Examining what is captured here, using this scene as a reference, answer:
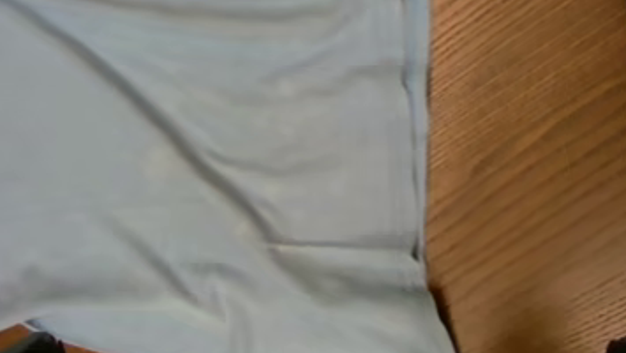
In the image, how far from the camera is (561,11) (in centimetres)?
32.1

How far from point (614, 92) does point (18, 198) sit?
16.87 inches

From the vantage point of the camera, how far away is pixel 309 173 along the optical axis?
38.3 centimetres

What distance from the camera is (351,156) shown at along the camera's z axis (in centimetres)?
37.2

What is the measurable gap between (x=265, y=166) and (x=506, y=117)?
16.0cm

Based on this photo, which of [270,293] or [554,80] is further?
[270,293]

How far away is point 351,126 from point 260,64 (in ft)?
0.240

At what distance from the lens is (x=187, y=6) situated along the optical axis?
0.383 meters

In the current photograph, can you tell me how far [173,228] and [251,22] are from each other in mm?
158

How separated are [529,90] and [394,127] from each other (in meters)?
0.085

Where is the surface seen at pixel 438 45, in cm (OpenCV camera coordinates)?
(7.7, -8.0, 34.4)

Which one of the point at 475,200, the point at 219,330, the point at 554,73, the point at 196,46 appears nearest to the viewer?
the point at 554,73

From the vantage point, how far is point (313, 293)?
398mm

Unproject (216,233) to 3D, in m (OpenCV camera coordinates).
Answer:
(-0.068, 0.040, 0.410)

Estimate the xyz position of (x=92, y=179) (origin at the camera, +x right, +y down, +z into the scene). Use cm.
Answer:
(-16.3, 0.2, 43.0)

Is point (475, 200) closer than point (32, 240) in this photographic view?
Yes

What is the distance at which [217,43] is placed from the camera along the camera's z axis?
38.2 centimetres

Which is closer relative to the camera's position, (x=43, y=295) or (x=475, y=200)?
(x=475, y=200)

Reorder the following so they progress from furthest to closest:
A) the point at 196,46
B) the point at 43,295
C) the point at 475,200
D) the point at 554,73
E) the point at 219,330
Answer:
the point at 43,295 > the point at 219,330 > the point at 196,46 > the point at 475,200 > the point at 554,73

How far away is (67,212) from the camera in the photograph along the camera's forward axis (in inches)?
17.41

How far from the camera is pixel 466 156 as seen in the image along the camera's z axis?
35.3 cm

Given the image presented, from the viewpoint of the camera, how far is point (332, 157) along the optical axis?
0.376 metres

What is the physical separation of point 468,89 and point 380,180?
80mm
